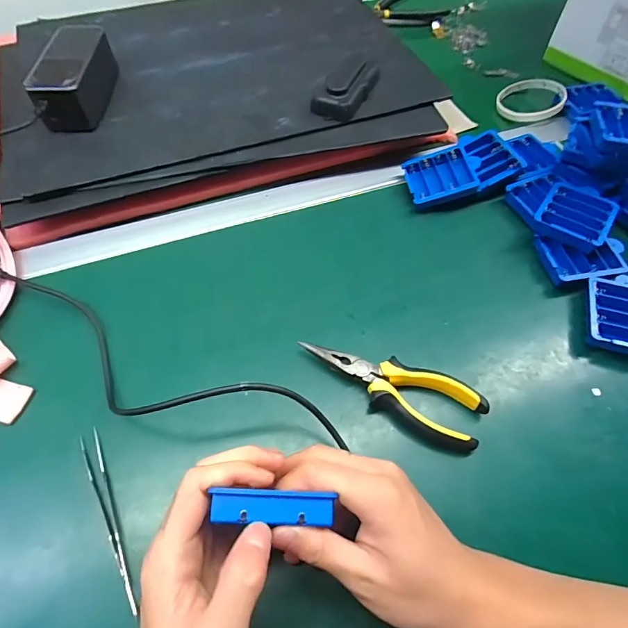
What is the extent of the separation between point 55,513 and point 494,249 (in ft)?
1.469

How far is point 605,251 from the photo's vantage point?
406 millimetres

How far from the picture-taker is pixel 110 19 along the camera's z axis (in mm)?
569

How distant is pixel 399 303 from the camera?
391mm

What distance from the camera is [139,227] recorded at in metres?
0.432

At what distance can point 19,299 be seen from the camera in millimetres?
383

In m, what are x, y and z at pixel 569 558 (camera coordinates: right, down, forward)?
(0.180, 0.172, 0.289)

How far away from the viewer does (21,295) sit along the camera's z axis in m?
0.386

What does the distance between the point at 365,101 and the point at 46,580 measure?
1.726 ft

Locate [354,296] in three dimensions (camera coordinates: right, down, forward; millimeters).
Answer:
(39, -16, 394)

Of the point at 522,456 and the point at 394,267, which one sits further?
the point at 394,267

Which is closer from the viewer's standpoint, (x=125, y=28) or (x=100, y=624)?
(x=100, y=624)

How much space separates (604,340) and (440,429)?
175 millimetres

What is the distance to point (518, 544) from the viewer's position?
0.959ft

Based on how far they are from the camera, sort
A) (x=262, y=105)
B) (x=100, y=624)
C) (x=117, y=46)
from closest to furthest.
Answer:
(x=100, y=624), (x=262, y=105), (x=117, y=46)

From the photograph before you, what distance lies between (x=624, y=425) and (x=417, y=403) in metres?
0.166

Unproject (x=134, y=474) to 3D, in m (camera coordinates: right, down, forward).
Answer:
(-0.134, 0.120, 0.307)

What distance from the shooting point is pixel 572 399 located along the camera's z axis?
13.44 inches

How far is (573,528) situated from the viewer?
0.299 meters

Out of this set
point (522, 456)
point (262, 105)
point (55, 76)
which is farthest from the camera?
point (262, 105)

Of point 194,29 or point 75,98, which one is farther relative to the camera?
point 194,29

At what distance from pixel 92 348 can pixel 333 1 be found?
0.589 metres

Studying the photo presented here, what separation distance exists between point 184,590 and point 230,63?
56.9 cm
